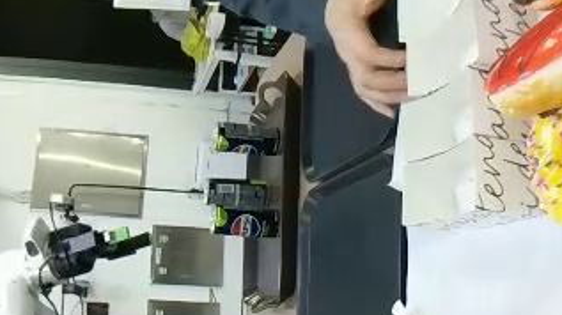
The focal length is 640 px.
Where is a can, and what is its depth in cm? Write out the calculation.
Pixel: (234, 137)
Endpoints: (217, 136), (279, 141)
Size in pixels = sqrt((279 - 217)^2 + (141 - 136)^2) = 62 px
Real size: about 10.7 cm
Depth = focal length * real size / size in pixels = 640 * 10.7 / 62 = 110.5 cm
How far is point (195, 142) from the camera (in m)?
4.04
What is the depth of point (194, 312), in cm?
370.4
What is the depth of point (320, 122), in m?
0.91
